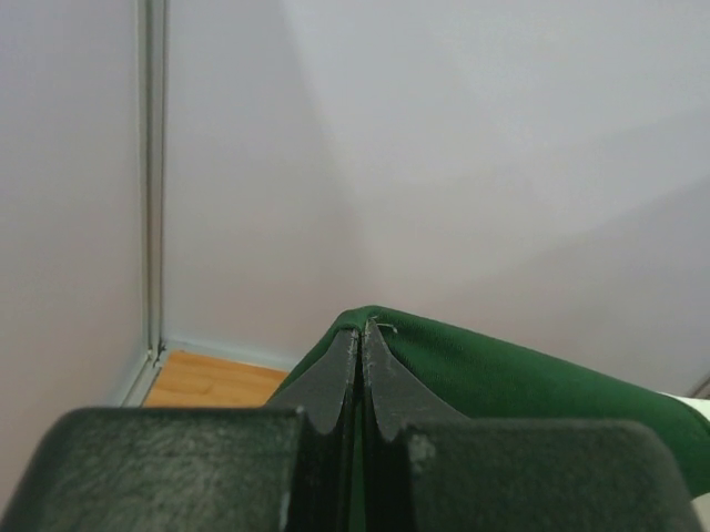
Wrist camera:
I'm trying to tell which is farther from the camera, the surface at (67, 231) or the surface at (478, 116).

That's the surface at (478, 116).

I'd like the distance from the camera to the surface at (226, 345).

0.915 m, roughly.

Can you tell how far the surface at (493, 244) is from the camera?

Approximately 0.777 m.

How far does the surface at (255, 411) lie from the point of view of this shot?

It's 0.033 m away.

